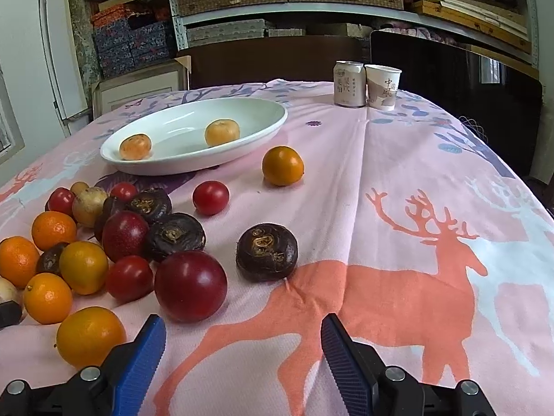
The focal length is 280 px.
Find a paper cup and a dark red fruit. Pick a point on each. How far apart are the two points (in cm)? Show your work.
Paper cup: pixel (382, 78), depth ≈ 39.2 cm
Dark red fruit: pixel (191, 282), depth ≈ 13.9 cm
Difference across the image ≈ 42.4 cm
Depth difference = 39.2 − 13.9 = 25.3 cm
Total distance = √(difference across the image² + depth difference²) = √(42.4² + 25.3²) = 49.4 cm
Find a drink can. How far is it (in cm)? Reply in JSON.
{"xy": [349, 74], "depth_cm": 41.5}
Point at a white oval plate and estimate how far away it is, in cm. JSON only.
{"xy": [176, 130], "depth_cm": 40.8}
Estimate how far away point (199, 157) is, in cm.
25.4
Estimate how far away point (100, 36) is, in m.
1.16
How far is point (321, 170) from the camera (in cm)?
26.8
